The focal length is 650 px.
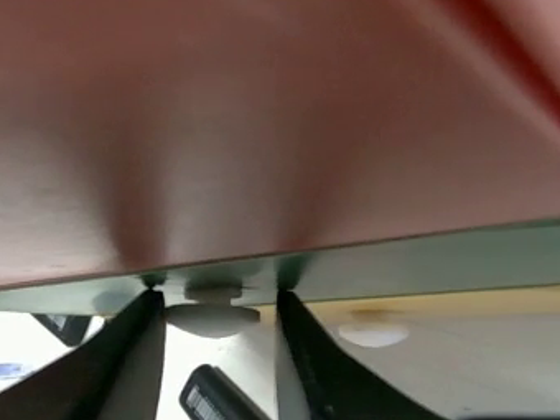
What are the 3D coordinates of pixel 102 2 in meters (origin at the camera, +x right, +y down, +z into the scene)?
(-0.010, -0.012, 0.038)

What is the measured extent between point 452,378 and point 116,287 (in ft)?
0.427

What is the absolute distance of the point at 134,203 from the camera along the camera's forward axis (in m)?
0.075

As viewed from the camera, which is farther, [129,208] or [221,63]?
[129,208]

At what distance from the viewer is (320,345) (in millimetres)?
109

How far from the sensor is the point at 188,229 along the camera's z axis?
88 millimetres

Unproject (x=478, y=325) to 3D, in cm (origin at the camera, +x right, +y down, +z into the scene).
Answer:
(6.7, 3.9, 21.9)

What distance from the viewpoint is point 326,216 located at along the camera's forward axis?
8.1 centimetres

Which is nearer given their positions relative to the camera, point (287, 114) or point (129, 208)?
point (287, 114)

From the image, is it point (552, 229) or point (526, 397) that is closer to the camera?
point (552, 229)

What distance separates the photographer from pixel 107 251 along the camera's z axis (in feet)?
0.334

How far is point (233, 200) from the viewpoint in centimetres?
7.4

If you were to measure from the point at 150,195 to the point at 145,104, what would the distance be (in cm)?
2.3

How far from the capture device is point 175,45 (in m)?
0.042

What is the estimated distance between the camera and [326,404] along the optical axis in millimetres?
84

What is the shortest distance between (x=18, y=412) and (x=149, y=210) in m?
0.030

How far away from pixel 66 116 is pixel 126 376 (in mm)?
57

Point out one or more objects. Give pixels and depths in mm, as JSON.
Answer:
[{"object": "white knob", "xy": [210, 317], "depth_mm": 140}]
